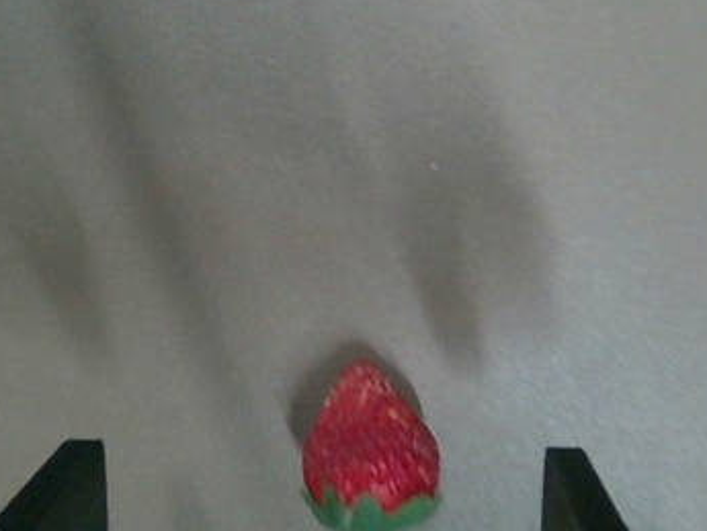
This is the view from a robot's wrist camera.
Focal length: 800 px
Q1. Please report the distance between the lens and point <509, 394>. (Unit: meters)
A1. 0.19

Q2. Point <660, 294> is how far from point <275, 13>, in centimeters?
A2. 11

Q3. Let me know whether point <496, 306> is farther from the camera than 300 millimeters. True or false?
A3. false

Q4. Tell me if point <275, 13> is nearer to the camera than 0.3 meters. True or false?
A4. true

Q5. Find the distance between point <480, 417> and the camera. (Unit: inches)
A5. 8

